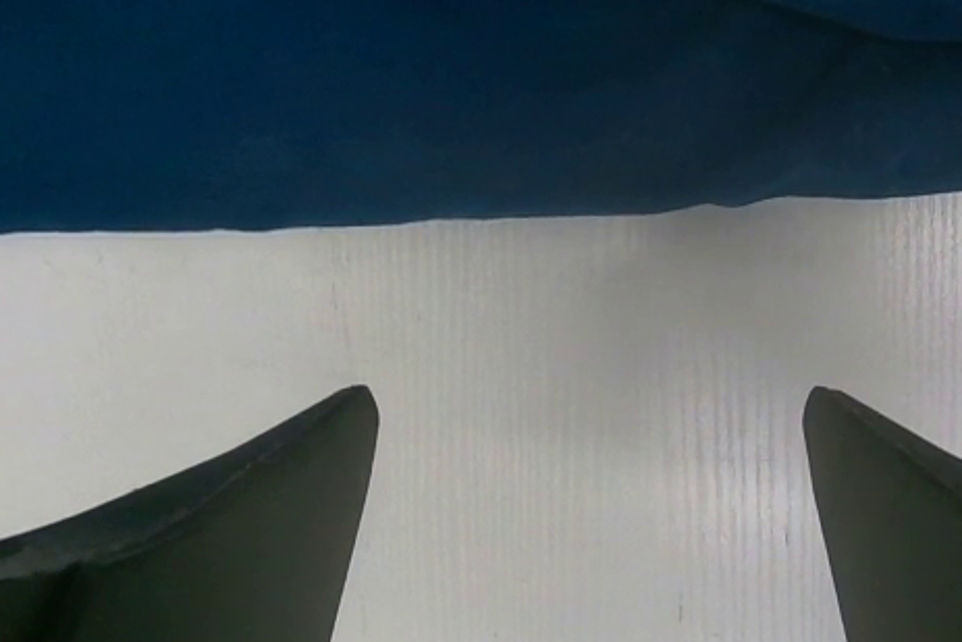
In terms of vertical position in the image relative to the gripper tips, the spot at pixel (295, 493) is further down.
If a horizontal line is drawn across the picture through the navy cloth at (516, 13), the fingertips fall below it.
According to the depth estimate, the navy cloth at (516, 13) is 254 millimeters from the camera.
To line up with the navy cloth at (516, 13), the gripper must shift left.
